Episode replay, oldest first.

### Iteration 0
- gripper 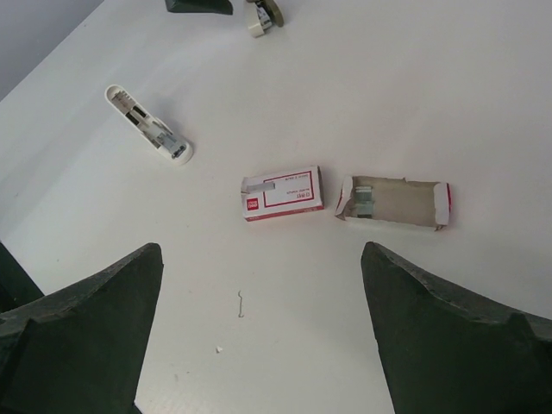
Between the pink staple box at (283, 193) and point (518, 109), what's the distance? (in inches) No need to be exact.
8

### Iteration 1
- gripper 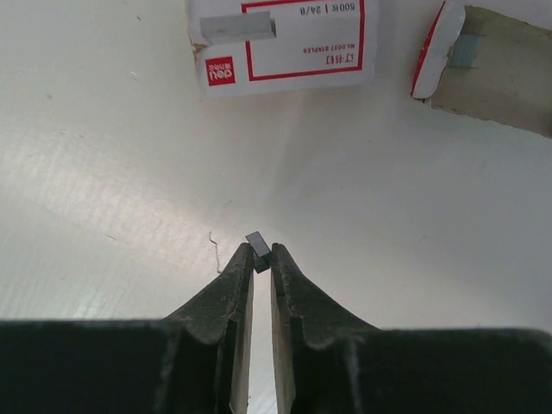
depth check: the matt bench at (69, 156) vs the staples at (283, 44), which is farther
matt bench

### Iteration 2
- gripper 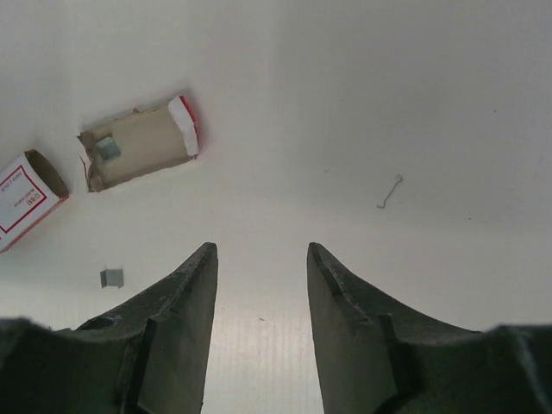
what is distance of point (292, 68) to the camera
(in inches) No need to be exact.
8

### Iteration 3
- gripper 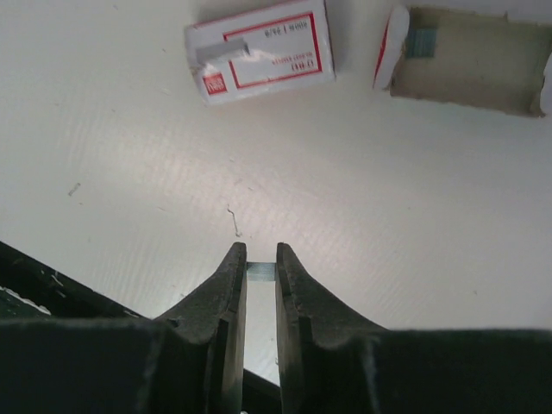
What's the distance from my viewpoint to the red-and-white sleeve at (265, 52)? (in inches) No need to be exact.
7
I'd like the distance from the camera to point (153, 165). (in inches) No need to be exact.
9

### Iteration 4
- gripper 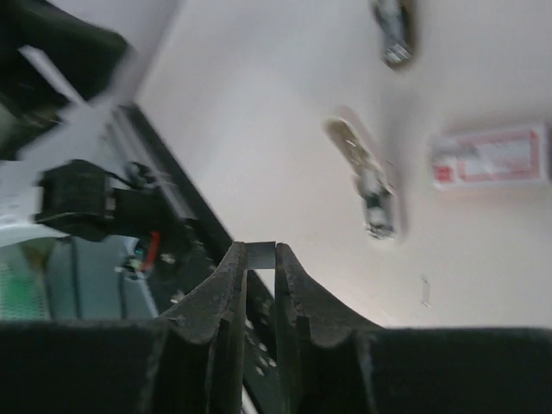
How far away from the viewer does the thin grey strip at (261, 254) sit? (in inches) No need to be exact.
6

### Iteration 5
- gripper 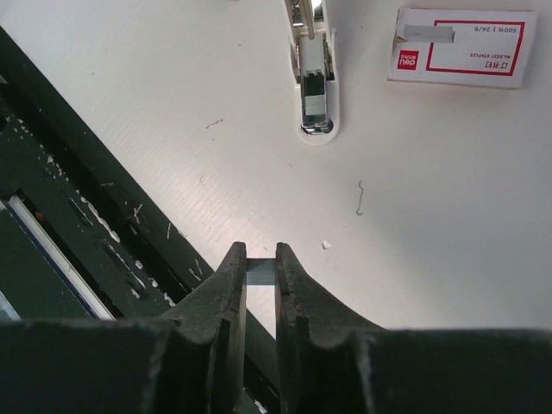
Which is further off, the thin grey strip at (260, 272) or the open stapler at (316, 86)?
open stapler
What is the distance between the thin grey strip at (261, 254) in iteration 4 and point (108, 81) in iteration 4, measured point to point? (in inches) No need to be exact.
7
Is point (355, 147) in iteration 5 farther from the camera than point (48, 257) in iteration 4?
no
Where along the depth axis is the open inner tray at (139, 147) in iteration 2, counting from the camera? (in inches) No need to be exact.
9
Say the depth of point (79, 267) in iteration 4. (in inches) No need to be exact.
27
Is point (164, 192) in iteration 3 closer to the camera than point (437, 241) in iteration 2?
no
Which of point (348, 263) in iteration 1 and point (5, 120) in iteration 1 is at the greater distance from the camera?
point (348, 263) in iteration 1
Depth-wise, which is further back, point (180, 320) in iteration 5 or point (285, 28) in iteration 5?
point (285, 28) in iteration 5
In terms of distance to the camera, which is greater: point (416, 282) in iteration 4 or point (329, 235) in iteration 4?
point (329, 235) in iteration 4
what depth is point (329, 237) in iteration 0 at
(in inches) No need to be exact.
12
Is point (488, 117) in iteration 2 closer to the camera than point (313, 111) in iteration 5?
yes
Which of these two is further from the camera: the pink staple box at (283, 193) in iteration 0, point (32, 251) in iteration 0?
point (32, 251) in iteration 0
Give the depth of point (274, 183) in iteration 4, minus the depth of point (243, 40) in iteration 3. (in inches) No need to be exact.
8
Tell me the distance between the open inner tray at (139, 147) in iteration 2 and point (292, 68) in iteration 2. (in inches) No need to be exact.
4
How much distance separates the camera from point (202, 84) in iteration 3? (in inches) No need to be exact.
7
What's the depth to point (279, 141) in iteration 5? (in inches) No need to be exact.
9
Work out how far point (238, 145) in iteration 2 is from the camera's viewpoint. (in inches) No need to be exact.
8
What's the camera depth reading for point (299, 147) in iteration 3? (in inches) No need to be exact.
8
